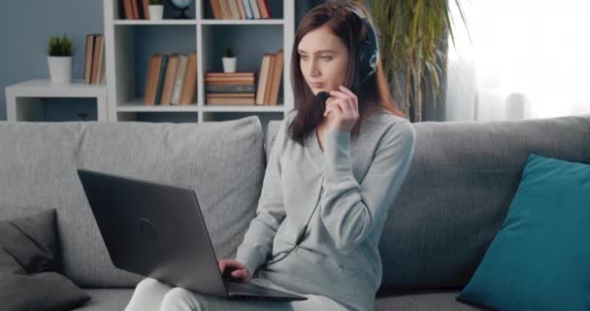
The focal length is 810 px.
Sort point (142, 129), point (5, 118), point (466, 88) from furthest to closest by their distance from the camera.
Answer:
1. point (5, 118)
2. point (466, 88)
3. point (142, 129)

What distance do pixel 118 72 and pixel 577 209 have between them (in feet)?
8.13

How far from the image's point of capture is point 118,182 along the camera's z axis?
1508mm

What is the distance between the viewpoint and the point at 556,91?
304 centimetres

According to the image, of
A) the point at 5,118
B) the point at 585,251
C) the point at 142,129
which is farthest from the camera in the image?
the point at 5,118

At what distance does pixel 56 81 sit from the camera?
3820 mm

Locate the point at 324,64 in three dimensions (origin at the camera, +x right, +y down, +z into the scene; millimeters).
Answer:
(62, -191, 1707)

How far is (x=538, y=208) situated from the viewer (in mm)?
1881

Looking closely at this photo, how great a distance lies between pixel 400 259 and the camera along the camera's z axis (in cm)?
197

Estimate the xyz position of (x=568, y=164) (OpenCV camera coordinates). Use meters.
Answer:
(0.66, 0.02, 1.95)

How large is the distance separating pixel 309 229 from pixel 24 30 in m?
2.86

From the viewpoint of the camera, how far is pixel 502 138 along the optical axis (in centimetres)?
205

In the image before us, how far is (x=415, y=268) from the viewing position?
198cm

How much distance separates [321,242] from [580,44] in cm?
164

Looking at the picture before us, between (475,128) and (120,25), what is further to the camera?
(120,25)

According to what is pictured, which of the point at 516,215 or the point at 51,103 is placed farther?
the point at 51,103

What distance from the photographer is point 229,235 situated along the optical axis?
197 centimetres

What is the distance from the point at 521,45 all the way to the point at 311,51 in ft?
5.56

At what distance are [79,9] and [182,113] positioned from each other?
2.40 ft

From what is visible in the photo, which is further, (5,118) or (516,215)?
(5,118)

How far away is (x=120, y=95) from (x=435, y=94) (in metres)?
1.46

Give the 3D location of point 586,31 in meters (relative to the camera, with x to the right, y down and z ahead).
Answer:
(1.03, -0.44, 2.86)

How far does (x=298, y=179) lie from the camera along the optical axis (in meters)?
1.75
